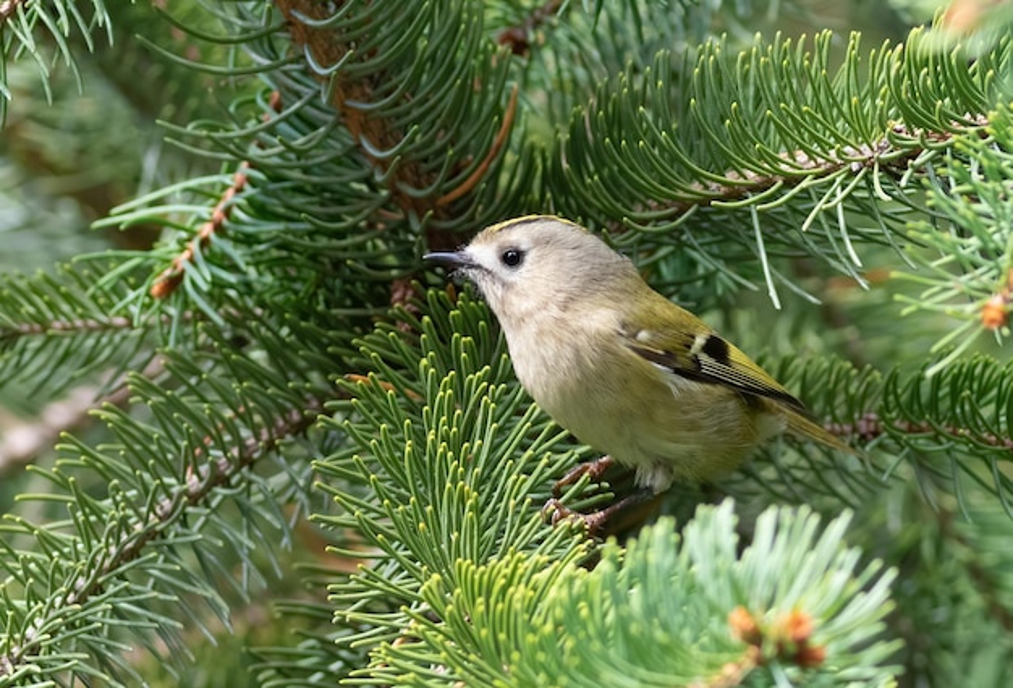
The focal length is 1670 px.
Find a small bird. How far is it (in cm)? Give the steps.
Position in the image: (623, 355)
Endpoints: (471, 242), (847, 449)
Apparent size = √((847 - 471)² + (449 - 242)²) = 429 px
True size ≈ 7.8 cm
Distance from the camera = focal length × true size / apparent size = 1670 × 7.8 / 429 = 30.4 cm
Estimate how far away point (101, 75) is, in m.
0.323
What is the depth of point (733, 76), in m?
0.263
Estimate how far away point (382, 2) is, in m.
0.261
